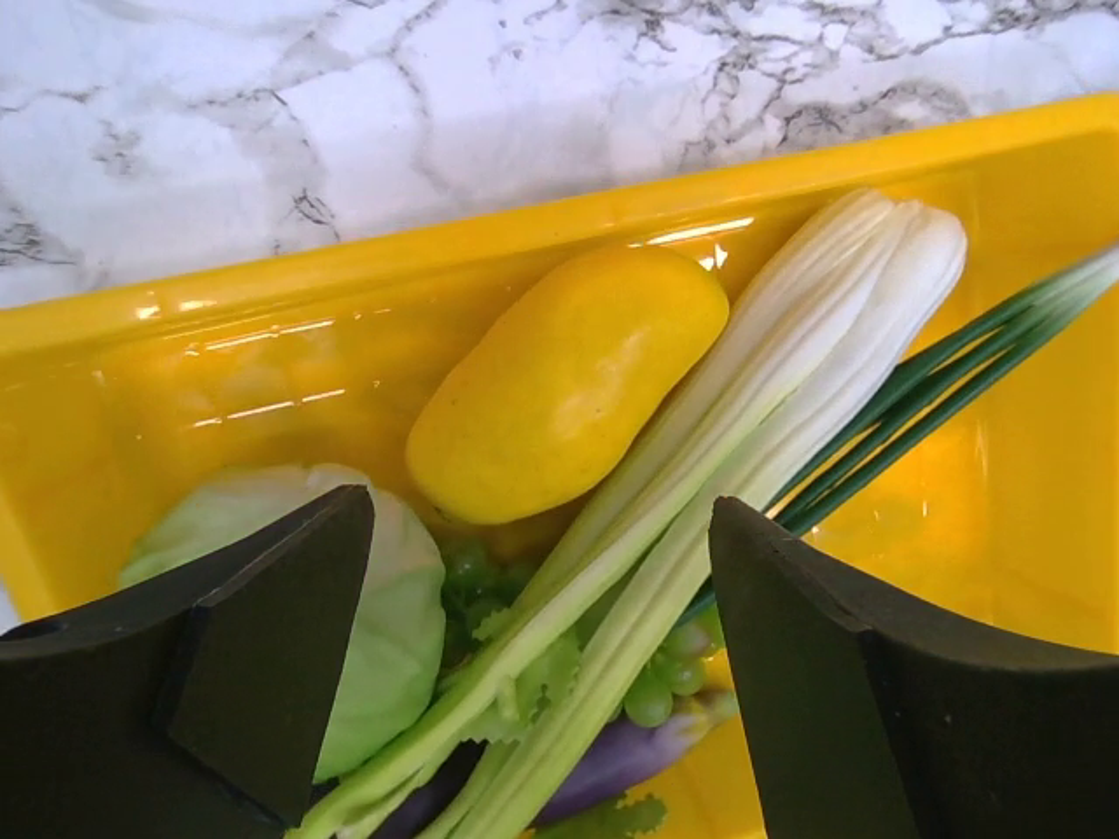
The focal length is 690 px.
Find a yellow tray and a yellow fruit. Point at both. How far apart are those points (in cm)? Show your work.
Yellow tray: at (308, 357), depth ~ 24.3 cm
Yellow fruit: at (542, 409), depth ~ 21.1 cm
Offset across the image ~ 8.7 cm
Depth offset = 24.3 - 21.1 = 3.2 cm
Total distance = sqrt(offset across the image**2 + depth offset**2) = sqrt(8.7**2 + 3.2**2) = 9.3 cm
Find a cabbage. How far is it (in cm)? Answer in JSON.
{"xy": [394, 651], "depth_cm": 19.3}
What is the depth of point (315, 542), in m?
0.12
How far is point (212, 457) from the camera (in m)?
0.24
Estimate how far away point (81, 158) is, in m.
0.22
